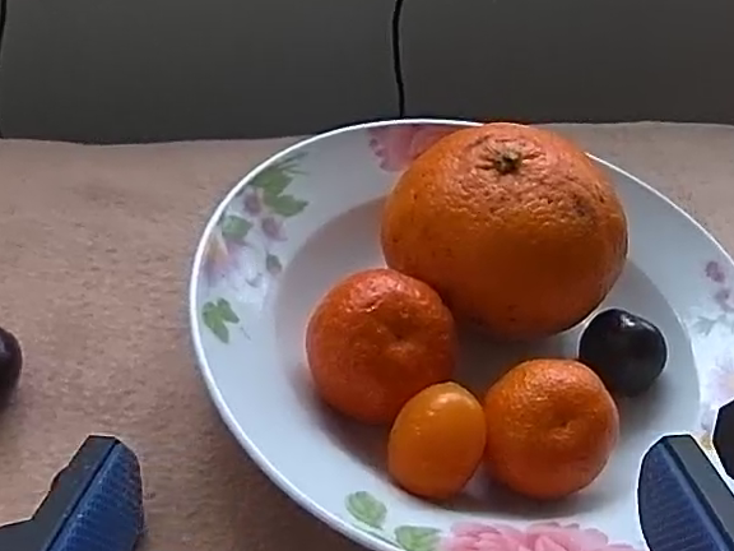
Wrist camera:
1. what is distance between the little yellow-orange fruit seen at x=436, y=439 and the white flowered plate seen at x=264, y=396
4.5 centimeters
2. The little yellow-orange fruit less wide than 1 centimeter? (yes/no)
No
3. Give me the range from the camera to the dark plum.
22.7 centimeters
